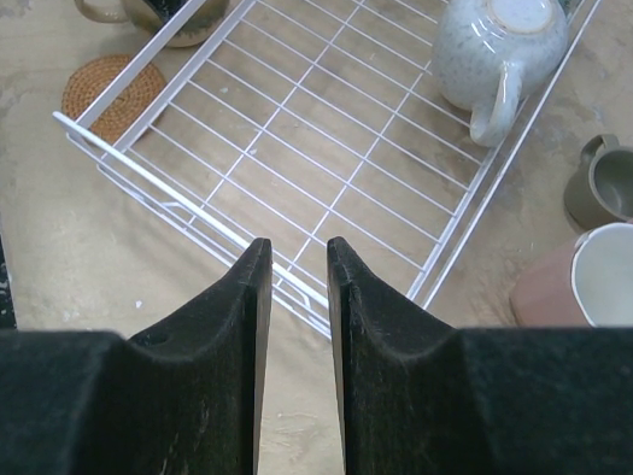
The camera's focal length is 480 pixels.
how far from the cork coaster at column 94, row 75 are the gripper tips right now
Tell me briefly. Answer: Something like 15 inches.
What distance is the pink mug at column 614, row 276 from the robot's fingertips? Tell me briefly. Answer: My estimate: 11 inches.
How far should the hand move laterally to line up with the beige mug at column 132, row 9? Tell me briefly. Answer: Approximately 6 inches to the left.
How far forward until the jaws are level with the beige mug at column 132, row 9? Tell me briefly. Answer: Roughly 12 inches ahead of the tips.
Forward distance along the gripper's axis, fingertips to the dish rack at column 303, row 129? Tell me briefly. Answer: 10 inches.
